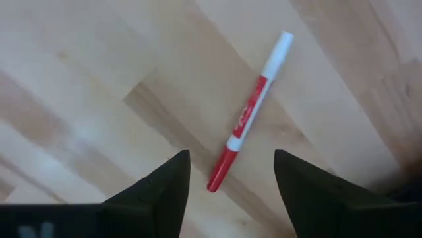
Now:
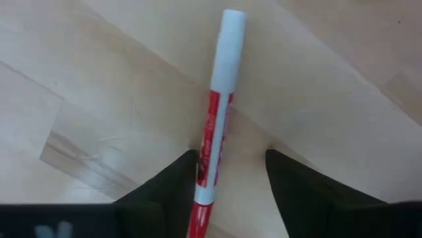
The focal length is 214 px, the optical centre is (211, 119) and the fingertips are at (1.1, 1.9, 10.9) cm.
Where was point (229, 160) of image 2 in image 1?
[258, 126]
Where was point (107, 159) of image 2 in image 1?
[174, 113]
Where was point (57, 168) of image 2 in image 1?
[134, 109]
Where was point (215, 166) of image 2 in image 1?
[250, 125]
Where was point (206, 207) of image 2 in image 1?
[233, 153]
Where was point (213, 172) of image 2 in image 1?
[247, 128]
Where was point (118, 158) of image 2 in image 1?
[183, 112]
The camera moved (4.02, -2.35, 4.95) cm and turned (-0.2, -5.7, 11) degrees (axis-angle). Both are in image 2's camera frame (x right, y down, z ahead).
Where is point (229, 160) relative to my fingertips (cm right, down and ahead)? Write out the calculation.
Match in image 1: (258, 126)
Lens distortion: small
Without the rotation = (258, 126) rotated by (0.2, 5.7, -11) degrees = (281, 114)
Shift in x = 281 - 229 = 52 px
Pixels from centre = 281 - 211 = 70 px
Depth = (focal length * move right - pixels from centre * move ahead) / shift = (214 * 4.02 - 70 * 4.95) / 52 = (860.28 - 346.5) / 52 = 513.78 / 52 = 9.9 cm
Right of the camera = (x - centre x) * depth / focal length = (229 - 211) * 9.9 / 214 = 0.8 cm
Down from the camera = (y - centre y) * depth / focal length = (160 - 119) * 9.9 / 214 = 1.9 cm
From the fingertips = (right, down, depth) - fingertips = (0.8, 1.9, 9.9) - (1.1, 1.9, 10.9) = (-0.3, 0.0, -1.0) cm
Between the fingers? yes
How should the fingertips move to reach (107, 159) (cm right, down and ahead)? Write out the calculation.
Match in image 1: (174, 113)
Lens distortion: small
Without the rotation = (174, 113) rotated by (0.2, 5.7, -11) degrees = (195, 117)
Shift in x = 195 - 107 = 88 px
Pixels from centre = 195 - 211 = -16 px
Depth = (focal length * move right - pixels from centre * move ahead) / shift = (214 * 4.02 - (-16) * 4.95) / 88 = (860.28 - (-79.2)) / 88 = 939.48 / 88 = 10.7 cm
Right of the camera = (x - centre x) * depth / focal length = (107 - 211) * 10.7 / 214 = -5.2 cm
Down from the camera = (y - centre y) * depth / focal length = (159 - 119) * 10.7 / 214 = 2.0 cm
From the fingertips = (right, down, depth) - fingertips = (-5.2, 2.0, 10.7) - (1.1, 1.9, 10.9) = (-6.3, 0.1, -0.2) cm
Between the fingers? no
